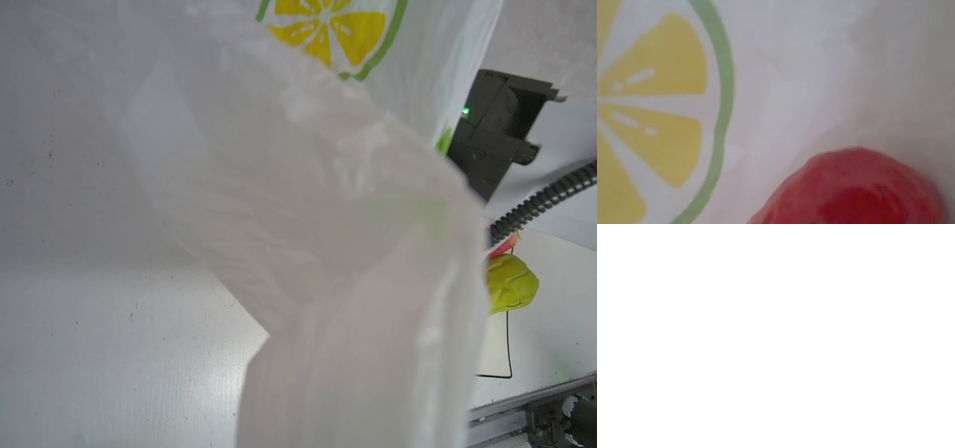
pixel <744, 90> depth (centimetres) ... 10
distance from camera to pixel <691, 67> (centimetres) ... 10
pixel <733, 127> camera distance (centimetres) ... 11
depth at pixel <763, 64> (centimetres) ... 10
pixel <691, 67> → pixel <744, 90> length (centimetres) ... 2
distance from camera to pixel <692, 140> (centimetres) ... 11
